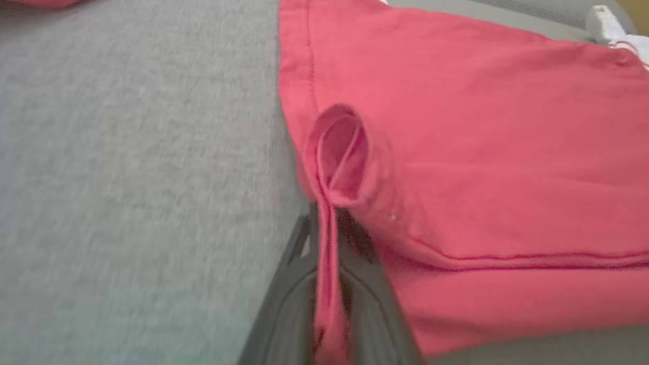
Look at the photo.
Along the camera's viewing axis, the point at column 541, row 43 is 0.23 m out.
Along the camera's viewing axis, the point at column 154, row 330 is 0.09 m out.
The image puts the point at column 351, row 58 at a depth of 0.18 m.
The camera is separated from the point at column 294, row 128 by 0.14 m.
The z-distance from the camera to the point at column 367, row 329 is 0.07 m.
